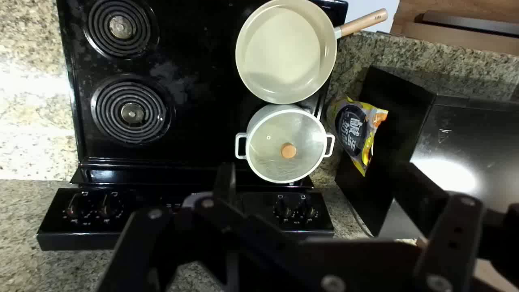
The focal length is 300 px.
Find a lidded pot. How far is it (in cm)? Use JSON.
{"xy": [275, 162], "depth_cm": 90.7}
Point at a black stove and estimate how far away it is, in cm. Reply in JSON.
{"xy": [202, 129], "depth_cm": 93.1}
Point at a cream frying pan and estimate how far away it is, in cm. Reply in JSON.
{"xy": [284, 53], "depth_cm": 84.8}
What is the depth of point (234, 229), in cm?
9.2
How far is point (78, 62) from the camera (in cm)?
78.4
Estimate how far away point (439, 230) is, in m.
0.095
